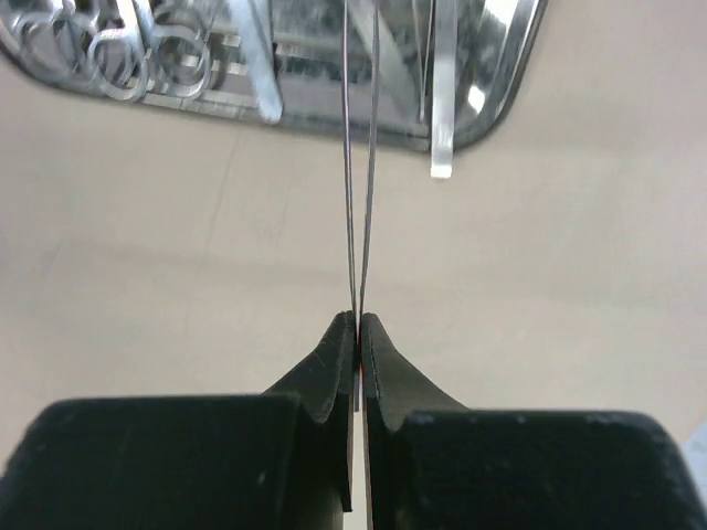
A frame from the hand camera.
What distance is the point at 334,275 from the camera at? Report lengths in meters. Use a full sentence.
Relative to the camera, the point at 334,275 sits at a depth of 0.264 meters.
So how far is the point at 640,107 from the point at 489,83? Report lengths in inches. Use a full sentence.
A straight line from the point at 640,107 to the point at 489,83 would be 2.9 inches long.
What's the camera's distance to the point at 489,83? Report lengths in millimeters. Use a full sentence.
From the viewpoint of this photo, the point at 489,83 is 199 millimeters away.
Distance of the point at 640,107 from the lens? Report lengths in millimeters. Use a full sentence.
Relative to the camera, the point at 640,107 sits at a depth of 202 millimeters.
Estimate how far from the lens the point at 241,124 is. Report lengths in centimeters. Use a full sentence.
The depth of the point at 241,124 is 22.0 centimeters.
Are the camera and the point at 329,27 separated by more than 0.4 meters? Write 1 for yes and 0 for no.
0
